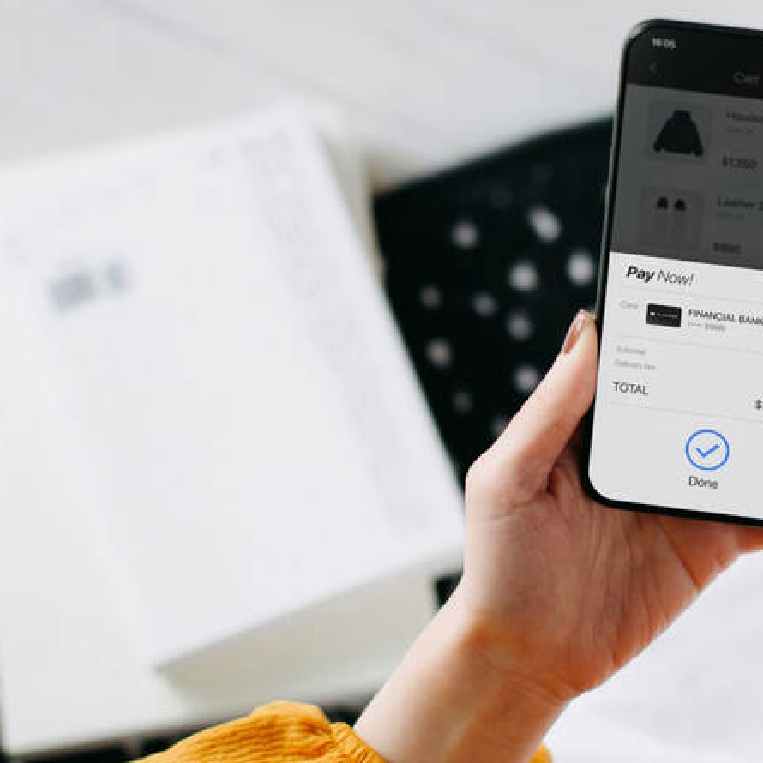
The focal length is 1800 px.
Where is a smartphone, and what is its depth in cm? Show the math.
Pixel: (726, 271)
Opposite edges: (702, 513), (751, 33)
Span in the image = √((751 − 702)² + (513 − 33)²) = 482 px
Physical span ≈ 14.4 cm
Depth = focal length × physical span ÷ span in the image = 1800 × 14.4 ÷ 482 = 53.8 cm
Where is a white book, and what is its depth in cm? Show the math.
Pixel: (189, 434)
Opposite edges: (153, 143), (220, 712)
Span in the image = √((220 − 153)² + (712 − 143)²) = 573 px
Physical span ≈ 23.7 cm
Depth = focal length × physical span ÷ span in the image = 1800 × 23.7 ÷ 573 = 74.5 cm
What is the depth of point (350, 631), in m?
0.739
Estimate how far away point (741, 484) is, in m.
0.534
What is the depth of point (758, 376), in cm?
53.4
